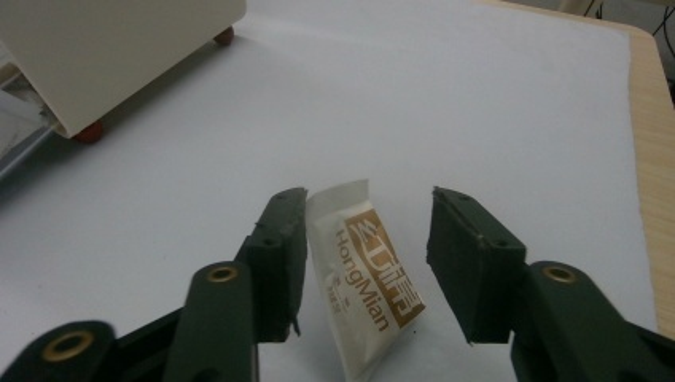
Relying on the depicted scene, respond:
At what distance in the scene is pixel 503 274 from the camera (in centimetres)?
7.1

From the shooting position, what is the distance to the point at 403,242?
0.523 ft

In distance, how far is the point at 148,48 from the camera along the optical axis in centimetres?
19.2

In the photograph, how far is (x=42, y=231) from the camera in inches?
6.17

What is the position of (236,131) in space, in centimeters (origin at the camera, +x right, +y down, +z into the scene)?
(-5.9, -3.5, 20.3)

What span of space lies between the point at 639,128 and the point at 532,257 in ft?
0.47

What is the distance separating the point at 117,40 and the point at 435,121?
0.590 ft

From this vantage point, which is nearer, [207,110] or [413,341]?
[413,341]

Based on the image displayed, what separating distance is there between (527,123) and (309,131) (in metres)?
0.14

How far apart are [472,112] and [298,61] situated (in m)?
0.13

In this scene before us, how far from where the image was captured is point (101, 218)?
162mm

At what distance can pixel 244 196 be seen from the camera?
173 millimetres

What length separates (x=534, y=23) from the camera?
304 millimetres

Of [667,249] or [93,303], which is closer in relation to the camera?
[93,303]

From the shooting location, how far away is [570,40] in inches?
11.32

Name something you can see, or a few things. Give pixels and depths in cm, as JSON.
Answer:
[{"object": "white sachet", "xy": [374, 282], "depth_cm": 10.3}]

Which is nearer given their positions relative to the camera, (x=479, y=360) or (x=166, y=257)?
(x=479, y=360)

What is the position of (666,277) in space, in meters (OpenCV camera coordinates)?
(0.146, 0.039, 0.153)
